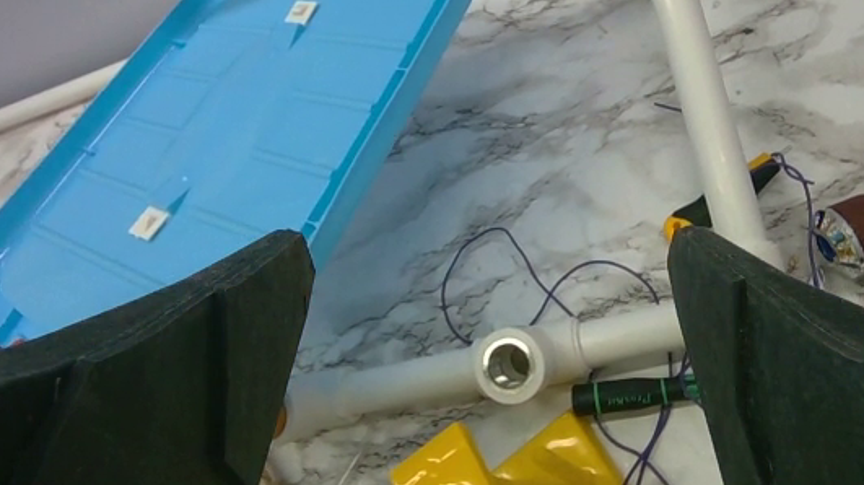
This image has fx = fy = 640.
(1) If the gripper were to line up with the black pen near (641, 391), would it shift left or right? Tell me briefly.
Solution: For the black pen near (641, 391), it's right.
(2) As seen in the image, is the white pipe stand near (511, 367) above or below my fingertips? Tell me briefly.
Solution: The white pipe stand near (511, 367) appears below the fingertips in the image.
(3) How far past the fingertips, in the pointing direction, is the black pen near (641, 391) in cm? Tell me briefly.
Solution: About 4.1 centimeters along the axis.
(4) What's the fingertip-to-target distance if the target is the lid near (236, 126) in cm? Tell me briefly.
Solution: Close to 26.7 centimeters.
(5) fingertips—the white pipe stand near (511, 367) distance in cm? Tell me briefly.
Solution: About 20.2 centimeters from the white pipe stand near (511, 367).
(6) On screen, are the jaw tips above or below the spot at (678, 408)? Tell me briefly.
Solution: In the shot, the jaw tips are above the spot at (678, 408).
